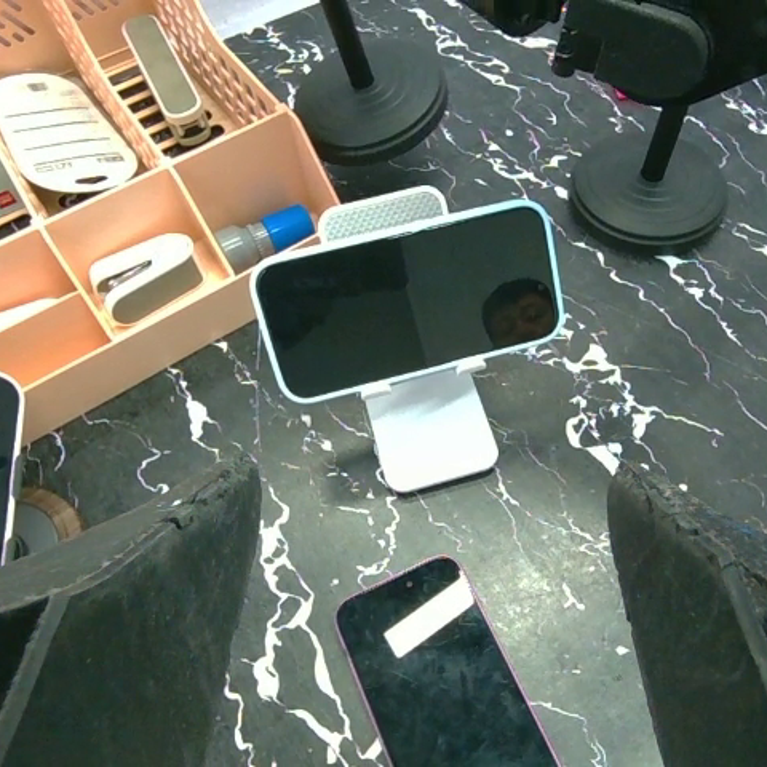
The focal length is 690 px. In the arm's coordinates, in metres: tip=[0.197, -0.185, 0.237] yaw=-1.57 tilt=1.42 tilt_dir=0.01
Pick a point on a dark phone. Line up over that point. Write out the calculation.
Dark phone: pixel (441, 673)
Spot straight below the gripper: (451, 658)
Gap right in the picture ≈ -0.005 m
Gap up in the picture ≈ -0.007 m
Picture right, in the arm's axes = (cos(yaw), sin(yaw)) = (cos(-1.57), sin(-1.57)) = (0.001, -1.000)
Picture up, in the arm's axes = (-sin(yaw), cos(yaw)) = (1.000, 0.001)
Move = gap right × picture right + gap up × picture up = -0.005 × (0.001, -1.000) + (-0.007) × (1.000, 0.001) = (-0.007, 0.005) m
Goal = tip + move = (0.197, -0.185) + (-0.007, 0.005) = (0.190, -0.180) m
Length of the move = √((-0.007)² + 0.005²) = 0.009 m
Lined up to begin with (within 0.02 m)? 0.009 < 0.02, so yes
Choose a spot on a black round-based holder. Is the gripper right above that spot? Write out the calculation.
Black round-based holder: pixel (655, 195)
Spot straight below the gripper: (451, 658)
Gap right in the picture ≈ 0.143 m
Gap up in the picture ≈ 0.303 m
Picture right, in the arm's axes = (cos(yaw), sin(yaw)) = (cos(-1.57), sin(-1.57)) = (0.001, -1.000)
Picture up, in the arm's axes = (-sin(yaw), cos(yaw)) = (1.000, 0.001)
Move = gap right × picture right + gap up × picture up = 0.143 × (0.001, -1.000) + 0.303 × (1.000, 0.001) = (0.303, -0.143) m
Goal = tip + move = (0.197, -0.185) + (0.303, -0.143) = (0.500, -0.328) m
Length of the move = √(0.303² + (-0.143)²) = 0.335 m
Lined up (within 0.02 m)? 0.335 ≥ 0.02, so no
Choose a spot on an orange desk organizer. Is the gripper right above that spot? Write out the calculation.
Orange desk organizer: pixel (178, 312)
Spot straight below the gripper: (451, 658)
Gap right in the picture ≈ -0.165 m
Gap up in the picture ≈ 0.192 m
Picture right, in the arm's axes = (cos(yaw), sin(yaw)) = (cos(-1.57), sin(-1.57)) = (0.001, -1.000)
Picture up, in the arm's axes = (-sin(yaw), cos(yaw)) = (1.000, 0.001)
Move = gap right × picture right + gap up × picture up = -0.165 × (0.001, -1.000) + 0.192 × (1.000, 0.001) = (0.192, 0.165) m
Goal = tip + move = (0.197, -0.185) + (0.192, 0.165) = (0.389, -0.020) m
Length of the move = √(0.192² + 0.165²) = 0.253 m
Lined up (within 0.02 m)? 0.253 ≥ 0.02, so no
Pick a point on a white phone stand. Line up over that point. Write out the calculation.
White phone stand: pixel (433, 446)
Spot straight below the gripper: (451, 658)
Gap right in the picture ≈ -0.010 m
Gap up in the picture ≈ 0.115 m
Picture right, in the arm's axes = (cos(yaw), sin(yaw)) = (cos(-1.57), sin(-1.57)) = (0.001, -1.000)
Picture up, in the arm's axes = (-sin(yaw), cos(yaw)) = (1.000, 0.001)
Move = gap right × picture right + gap up × picture up = -0.010 × (0.001, -1.000) + 0.115 × (1.000, 0.001) = (0.115, 0.010) m
Goal = tip + move = (0.197, -0.185) + (0.115, 0.010) = (0.312, -0.175) m
Length of the move = √(0.115² + 0.010²) = 0.115 m
Lined up to begin with (within 0.02 m)? 0.115 ≥ 0.02, so no
